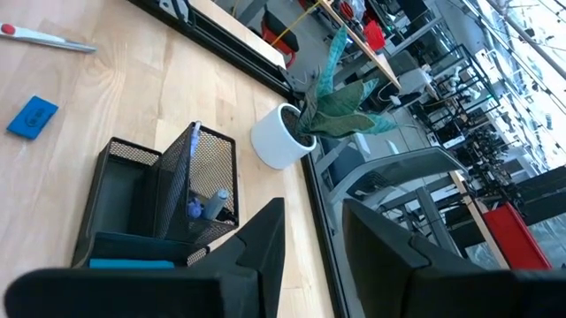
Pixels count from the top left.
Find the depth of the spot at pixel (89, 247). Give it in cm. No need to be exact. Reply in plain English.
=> The z-distance from the camera to the spot at pixel (89, 247) is 21 cm.
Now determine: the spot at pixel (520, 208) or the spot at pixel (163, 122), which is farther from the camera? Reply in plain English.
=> In this photo, of the spot at pixel (520, 208) and the spot at pixel (163, 122), the more distant one is the spot at pixel (520, 208).
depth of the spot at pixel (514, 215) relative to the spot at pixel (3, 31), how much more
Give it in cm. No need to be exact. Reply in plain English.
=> How much farther the spot at pixel (514, 215) is than the spot at pixel (3, 31) from the camera: 173 cm.
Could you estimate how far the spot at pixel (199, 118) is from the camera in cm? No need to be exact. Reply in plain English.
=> Along the camera's viewing axis, the spot at pixel (199, 118) is 43 cm out.
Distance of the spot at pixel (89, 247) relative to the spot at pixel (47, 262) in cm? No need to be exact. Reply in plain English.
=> The direct distance between the spot at pixel (47, 262) and the spot at pixel (89, 247) works out to 5 cm.
